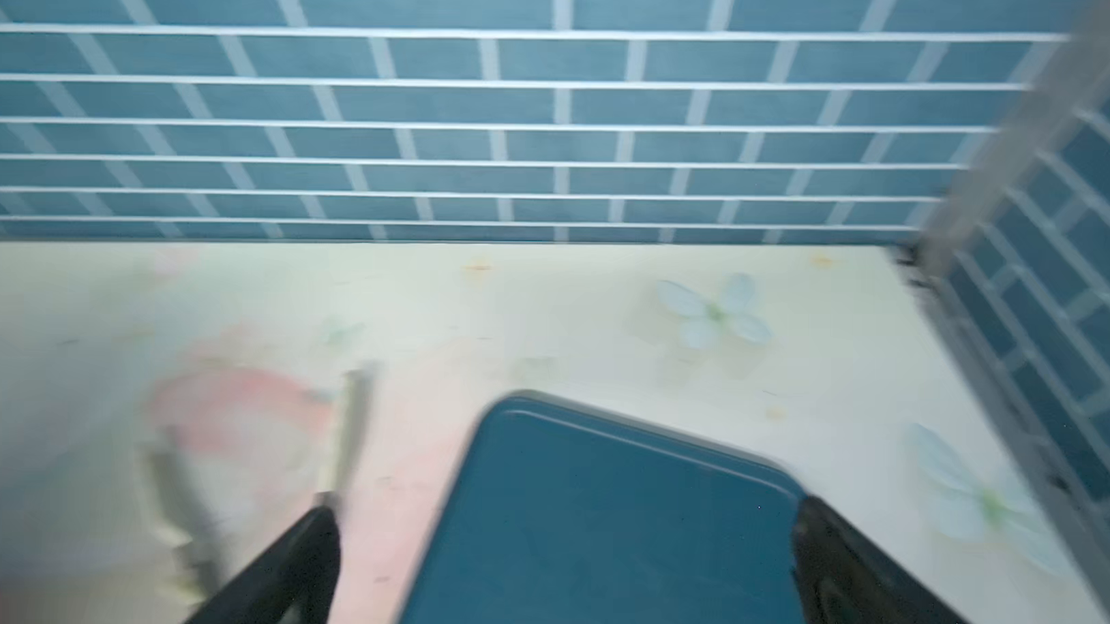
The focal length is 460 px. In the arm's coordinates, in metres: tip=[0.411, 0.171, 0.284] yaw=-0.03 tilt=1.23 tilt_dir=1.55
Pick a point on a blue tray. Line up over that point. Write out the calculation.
Blue tray: at (613, 531)
Spot straight below the gripper: below the picture
Gap right in the picture: about 0.039 m
Gap up in the picture: about 0.068 m
Picture right, in the arm's axes = (cos(yaw), sin(yaw)) = (cos(-0.03), sin(-0.03)) = (1.000, -0.030)
Picture up, in the arm's axes = (-sin(yaw), cos(yaw)) = (0.030, 1.000)
Move = gap right * picture right + gap up * picture up = 0.039 * (1.000, -0.030) + 0.068 * (0.030, 1.000) = (0.041, 0.067) m
Goal = tip + move = (0.411, 0.171) + (0.041, 0.067) = (0.452, 0.238) m
Length of the move = sqrt(0.041^2 + 0.067^2) = 0.079 m
Lined up already (within 0.02 m)? 0.079 >= 0.02, so no
